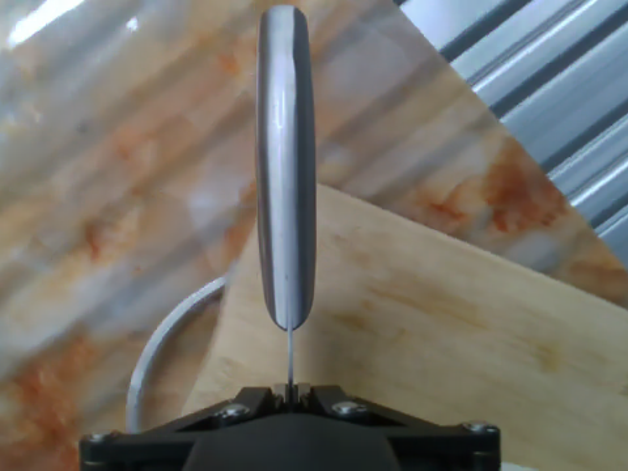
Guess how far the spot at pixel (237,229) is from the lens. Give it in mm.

~309 millimetres

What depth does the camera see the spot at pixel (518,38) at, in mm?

~312 millimetres

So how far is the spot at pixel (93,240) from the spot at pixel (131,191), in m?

~0.032 metres

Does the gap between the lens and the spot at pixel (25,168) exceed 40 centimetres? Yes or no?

no

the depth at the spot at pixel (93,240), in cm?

~30.7 centimetres

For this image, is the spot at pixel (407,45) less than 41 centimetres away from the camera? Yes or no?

yes

